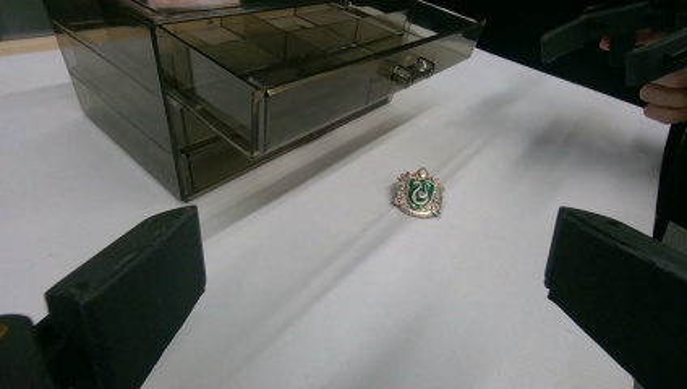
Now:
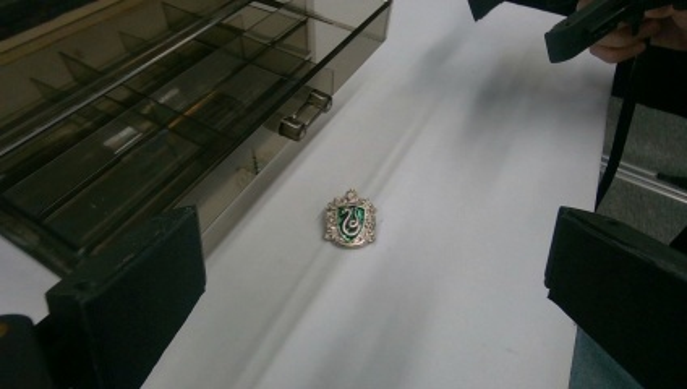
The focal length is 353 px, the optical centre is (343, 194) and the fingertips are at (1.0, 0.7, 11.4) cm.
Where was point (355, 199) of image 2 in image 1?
[426, 175]
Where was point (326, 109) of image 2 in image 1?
[428, 73]
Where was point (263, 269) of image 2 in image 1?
[333, 215]
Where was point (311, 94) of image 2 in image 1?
[419, 59]
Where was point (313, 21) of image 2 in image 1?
[407, 35]
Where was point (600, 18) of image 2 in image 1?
[678, 48]
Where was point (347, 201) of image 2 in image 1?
[419, 176]
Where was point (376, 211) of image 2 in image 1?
[444, 190]
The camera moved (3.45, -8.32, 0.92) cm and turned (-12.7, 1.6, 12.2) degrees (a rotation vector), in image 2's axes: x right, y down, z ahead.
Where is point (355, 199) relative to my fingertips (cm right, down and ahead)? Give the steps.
Same point in image 1: (426, 175)
Lens distortion: small
Corrected for the turn = (426, 175) rotated by (12.7, -1.6, -12.2) degrees = (404, 78)
Parallax in y = 78 - 199 = -121 px
Pixels from centre = 78 - 194 = -116 px
Depth = (focal length * move down - pixels from centre * move ahead) / parallax = (353 * (-8.32) - (-116) * 0.92) / (-121) = (-2936.96 - (-106.72)) / (-121) = -2830.24 / (-121) = 23.4 cm
Right of the camera = (x - centre x) * depth / focal length = (355 - 343) * 23.4 / 353 = 0.8 cm
Down from the camera = (y - centre y) * depth / focal length = (199 - 194) * 23.4 / 353 = 0.3 cm
From the fingertips = (right, down, depth) - fingertips = (0.8, 0.3, 23.4) - (1.0, 0.7, 11.4) = (-0.2, -0.4, 12.0) cm
Between the fingers? no
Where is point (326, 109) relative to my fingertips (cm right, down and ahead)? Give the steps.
Same point in image 1: (428, 73)
Lens distortion: small
Corrected for the turn = (428, 73) rotated by (12.7, -1.6, -12.2) degrees = (388, -39)
Parallax in y = -39 - 109 = -148 px
Pixels from centre = -39 - 194 = -233 px
Depth = (focal length * move down - pixels from centre * move ahead) / parallax = (353 * (-8.32) - (-233) * 0.92) / (-148) = (-2936.96 - (-214.36)) / (-148) = -2722.6 / (-148) = 18.4 cm
Right of the camera = (x - centre x) * depth / focal length = (326 - 343) * 18.4 / 353 = -0.9 cm
Down from the camera = (y - centre y) * depth / focal length = (109 - 194) * 18.4 / 353 = -4.4 cm
From the fingertips = (right, down, depth) - fingertips = (-0.9, -4.4, 18.4) - (1.0, 0.7, 11.4) = (-1.9, -5.1, 7.0) cm
Between the fingers? no
